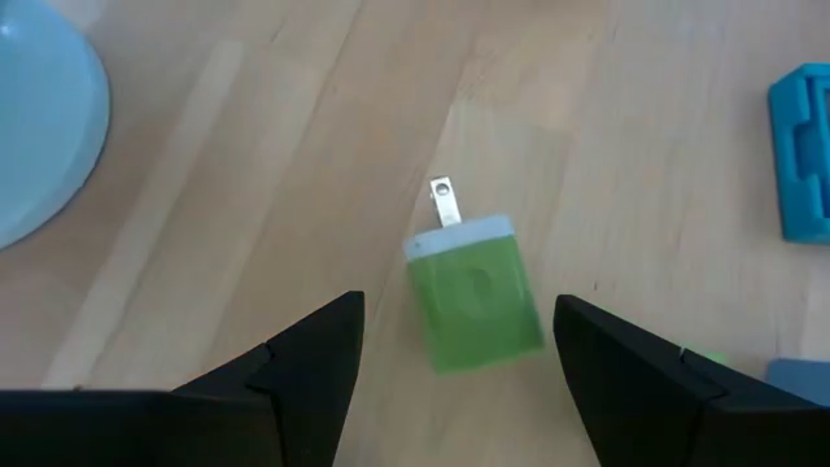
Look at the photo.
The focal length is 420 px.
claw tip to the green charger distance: 0.4 in
